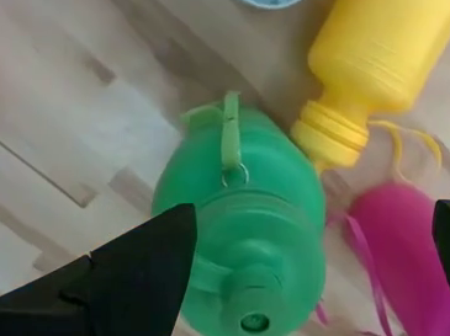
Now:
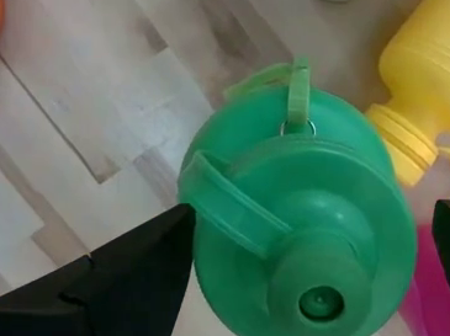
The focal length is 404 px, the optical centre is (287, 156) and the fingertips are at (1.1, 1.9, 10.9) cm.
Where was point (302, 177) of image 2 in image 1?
[239, 232]
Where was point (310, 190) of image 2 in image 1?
[245, 239]
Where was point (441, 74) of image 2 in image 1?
[358, 74]
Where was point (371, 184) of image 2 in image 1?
[288, 229]
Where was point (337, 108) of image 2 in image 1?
[268, 142]
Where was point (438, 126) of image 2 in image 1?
[365, 112]
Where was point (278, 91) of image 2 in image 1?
[217, 133]
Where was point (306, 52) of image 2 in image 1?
[243, 60]
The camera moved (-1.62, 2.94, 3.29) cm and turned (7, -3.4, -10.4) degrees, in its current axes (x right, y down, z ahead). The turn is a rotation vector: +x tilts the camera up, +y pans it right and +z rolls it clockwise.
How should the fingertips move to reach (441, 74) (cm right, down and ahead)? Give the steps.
In image 1: (358, 74)
Lens distortion: small
With the camera's turn undone = (358, 74) rotated by (-7, 3.4, 10.4) degrees = (391, 140)
Disparity in y = 140 - 74 = 66 px
Pixels from centre = 140 - 156 = -16 px
Depth = (focal length · move down - pixels from centre · move ahead) / disparity = (404 · 2.94 - (-16) · 3.29) / 66 = (1187.76 - (-52.64)) / 66 = 1240.4 / 66 = 18.8 cm
Right of the camera = (x - centre x) · depth / focal length = (441 - 287) · 18.8 / 404 = 7.2 cm
Down from the camera = (y - centre y) · depth / focal length = (74 - 156) · 18.8 / 404 = -3.8 cm
From the fingertips = (right, down, depth) - fingertips = (7.2, -3.8, 18.8) - (1.1, 1.9, 10.9) = (6.1, -5.7, 7.9) cm
Between the fingers? no
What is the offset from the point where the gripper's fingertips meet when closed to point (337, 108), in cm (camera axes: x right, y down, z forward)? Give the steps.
In image 1: (268, 142)
Lens distortion: small
With the camera's turn undone = (268, 142) rotated by (-7, 3.4, 10.4) degrees = (290, 190)
Disparity in y = 190 - 108 = 82 px
Pixels from centre = 190 - 156 = 34 px
Depth = (focal length · move down - pixels from centre · move ahead) / disparity = (404 · 2.94 - 34 · 3.29) / 82 = (1187.76 - 111.86) / 82 = 1075.9 / 82 = 13.1 cm
Right of the camera = (x - centre x) · depth / focal length = (337 - 287) · 13.1 / 404 = 1.6 cm
Down from the camera = (y - centre y) · depth / focal length = (108 - 156) · 13.1 / 404 = -1.6 cm
From the fingertips = (right, down, depth) - fingertips = (1.6, -1.6, 13.1) - (1.1, 1.9, 10.9) = (0.5, -3.5, 2.2) cm
Between the fingers? no
